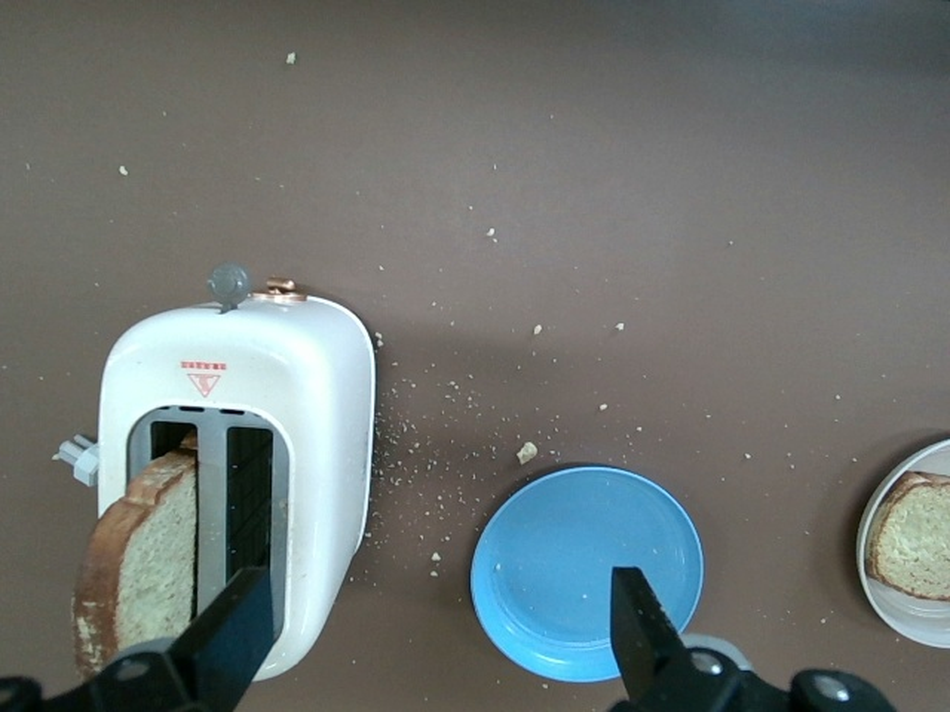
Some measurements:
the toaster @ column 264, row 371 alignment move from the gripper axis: Left: 10.6cm; up: 4.4cm.
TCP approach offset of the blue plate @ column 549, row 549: 32.6cm.
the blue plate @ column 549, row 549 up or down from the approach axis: Down.
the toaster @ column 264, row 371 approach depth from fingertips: 14.9cm.
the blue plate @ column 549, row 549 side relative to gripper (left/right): Right.
